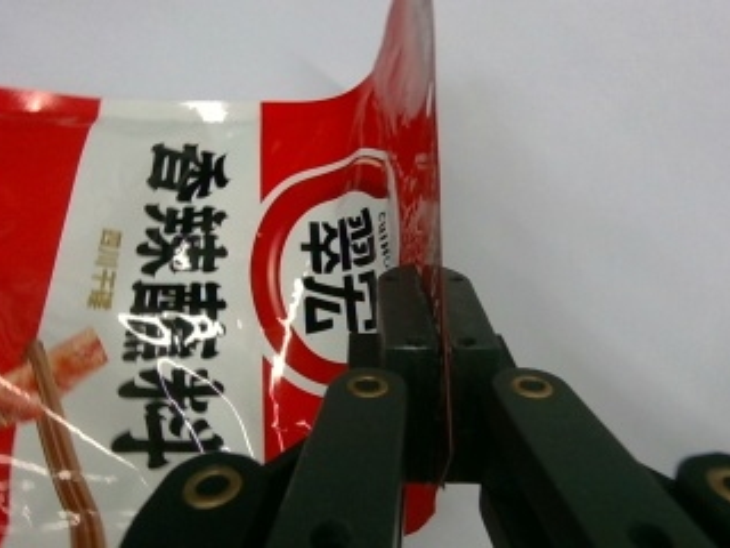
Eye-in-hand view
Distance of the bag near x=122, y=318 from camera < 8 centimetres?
no
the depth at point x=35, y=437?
12.2 centimetres
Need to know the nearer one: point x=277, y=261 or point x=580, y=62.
point x=277, y=261
